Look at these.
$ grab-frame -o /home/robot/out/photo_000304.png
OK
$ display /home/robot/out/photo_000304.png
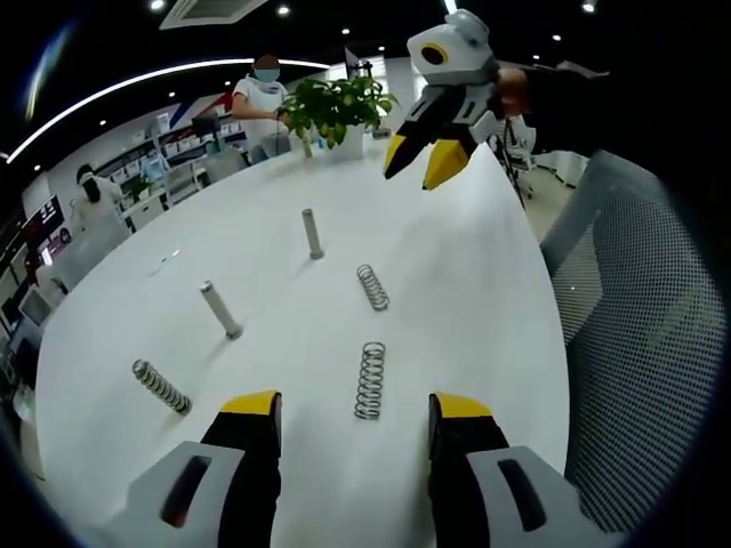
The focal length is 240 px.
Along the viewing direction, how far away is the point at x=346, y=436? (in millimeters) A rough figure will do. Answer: 122
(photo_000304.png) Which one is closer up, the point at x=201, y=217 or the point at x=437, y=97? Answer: point at x=437, y=97
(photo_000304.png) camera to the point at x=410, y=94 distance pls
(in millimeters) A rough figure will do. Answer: 3819
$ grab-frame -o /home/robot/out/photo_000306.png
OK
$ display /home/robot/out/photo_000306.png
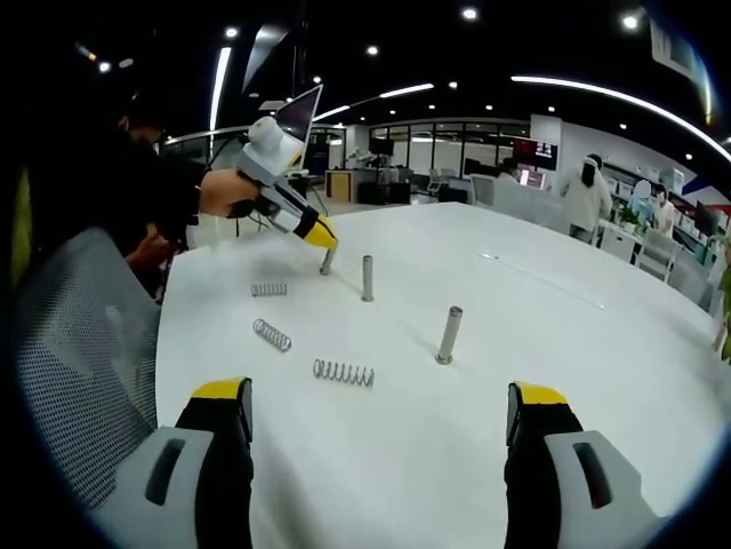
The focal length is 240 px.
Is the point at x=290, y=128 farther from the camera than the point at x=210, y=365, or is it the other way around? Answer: point at x=290, y=128
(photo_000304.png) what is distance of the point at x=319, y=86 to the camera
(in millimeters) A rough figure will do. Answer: 586
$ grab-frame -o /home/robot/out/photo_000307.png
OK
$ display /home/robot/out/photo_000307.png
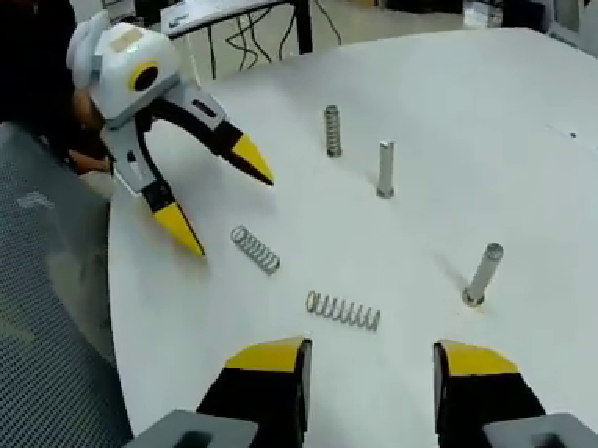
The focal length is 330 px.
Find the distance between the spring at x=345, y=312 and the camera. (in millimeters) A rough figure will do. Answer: 222
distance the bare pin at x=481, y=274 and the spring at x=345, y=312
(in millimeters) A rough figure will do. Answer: 95
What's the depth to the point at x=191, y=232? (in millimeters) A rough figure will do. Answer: 256
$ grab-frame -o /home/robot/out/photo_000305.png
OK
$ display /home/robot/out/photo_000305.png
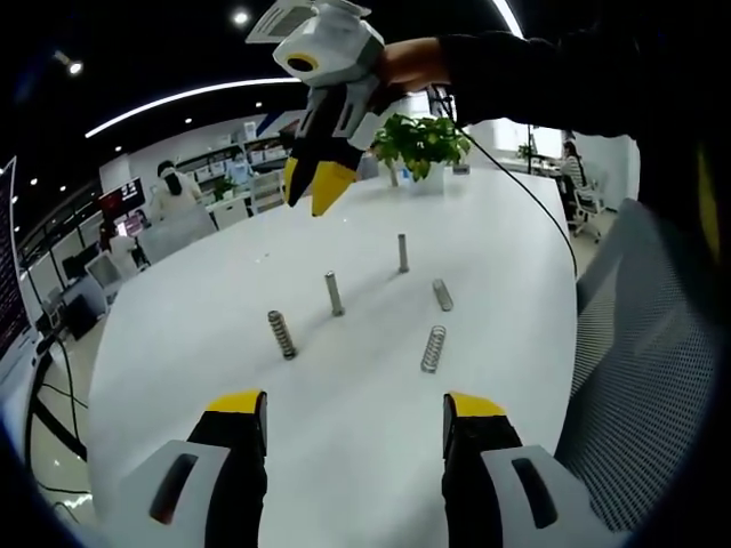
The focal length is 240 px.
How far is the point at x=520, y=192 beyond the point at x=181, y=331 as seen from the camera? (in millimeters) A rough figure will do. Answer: 494
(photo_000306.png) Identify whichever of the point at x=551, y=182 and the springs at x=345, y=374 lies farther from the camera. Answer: point at x=551, y=182
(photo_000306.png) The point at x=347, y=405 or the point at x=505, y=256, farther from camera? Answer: point at x=505, y=256
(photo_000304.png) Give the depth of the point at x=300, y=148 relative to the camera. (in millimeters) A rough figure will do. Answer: 852
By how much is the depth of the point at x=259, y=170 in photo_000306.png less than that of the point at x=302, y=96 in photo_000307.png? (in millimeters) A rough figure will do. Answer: 230
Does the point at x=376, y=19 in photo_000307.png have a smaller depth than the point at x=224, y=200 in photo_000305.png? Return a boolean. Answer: False
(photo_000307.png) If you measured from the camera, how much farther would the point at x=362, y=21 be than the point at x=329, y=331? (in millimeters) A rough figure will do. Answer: 3315
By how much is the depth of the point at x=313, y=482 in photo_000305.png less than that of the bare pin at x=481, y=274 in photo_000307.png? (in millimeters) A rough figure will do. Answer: 60
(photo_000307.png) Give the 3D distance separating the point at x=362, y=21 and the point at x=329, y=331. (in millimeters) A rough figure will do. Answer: 4270
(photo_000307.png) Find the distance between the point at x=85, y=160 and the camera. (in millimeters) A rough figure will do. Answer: 280
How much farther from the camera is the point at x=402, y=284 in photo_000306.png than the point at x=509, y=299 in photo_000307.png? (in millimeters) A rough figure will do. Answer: 143
